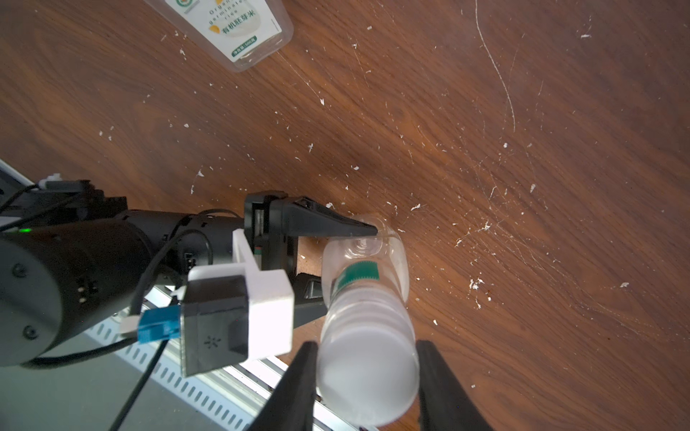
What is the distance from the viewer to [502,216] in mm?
296

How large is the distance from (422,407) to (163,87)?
0.372 metres

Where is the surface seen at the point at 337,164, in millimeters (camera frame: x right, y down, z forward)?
(-23, -59, 289)

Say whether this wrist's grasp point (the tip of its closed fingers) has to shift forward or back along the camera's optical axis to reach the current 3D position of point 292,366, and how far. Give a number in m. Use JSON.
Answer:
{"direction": "back", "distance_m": 0.019}

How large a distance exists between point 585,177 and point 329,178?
311 mm

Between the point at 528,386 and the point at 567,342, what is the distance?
75 mm

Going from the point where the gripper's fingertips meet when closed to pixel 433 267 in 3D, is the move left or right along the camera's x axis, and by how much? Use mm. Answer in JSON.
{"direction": "right", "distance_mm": 95}

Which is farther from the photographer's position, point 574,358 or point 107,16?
point 574,358

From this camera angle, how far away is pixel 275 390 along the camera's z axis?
67 mm

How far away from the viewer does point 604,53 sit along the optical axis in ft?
0.932

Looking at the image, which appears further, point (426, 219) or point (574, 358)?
point (574, 358)

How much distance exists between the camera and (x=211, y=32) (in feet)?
0.680

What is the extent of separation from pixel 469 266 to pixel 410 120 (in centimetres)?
18.3

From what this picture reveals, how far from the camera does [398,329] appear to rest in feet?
0.283

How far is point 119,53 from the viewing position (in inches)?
10.76

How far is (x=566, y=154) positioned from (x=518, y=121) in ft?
0.231

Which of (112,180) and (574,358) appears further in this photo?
(574,358)

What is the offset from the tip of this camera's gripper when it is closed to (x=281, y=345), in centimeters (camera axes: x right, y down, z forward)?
(-3.9, 1.0, 2.7)

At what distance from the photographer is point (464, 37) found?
0.278 m

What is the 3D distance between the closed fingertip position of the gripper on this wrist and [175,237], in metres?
0.152

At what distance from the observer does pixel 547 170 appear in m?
0.292

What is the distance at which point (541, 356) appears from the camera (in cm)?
31.7

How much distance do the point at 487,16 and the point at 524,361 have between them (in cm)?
40.1

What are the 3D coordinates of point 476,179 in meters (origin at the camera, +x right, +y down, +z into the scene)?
(0.145, -0.043, 0.292)

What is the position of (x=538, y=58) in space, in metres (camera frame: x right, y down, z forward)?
(0.212, -0.174, 0.282)
